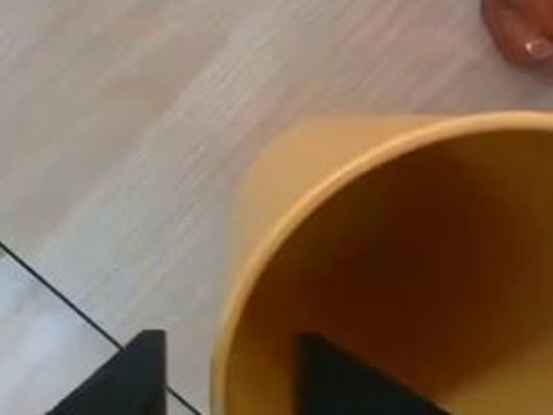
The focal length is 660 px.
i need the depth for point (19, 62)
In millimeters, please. 200
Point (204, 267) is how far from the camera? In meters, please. 0.222
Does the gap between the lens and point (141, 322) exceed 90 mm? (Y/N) Y
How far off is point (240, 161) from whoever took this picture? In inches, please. 8.5
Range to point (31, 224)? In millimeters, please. 212
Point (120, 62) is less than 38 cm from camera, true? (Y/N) Y
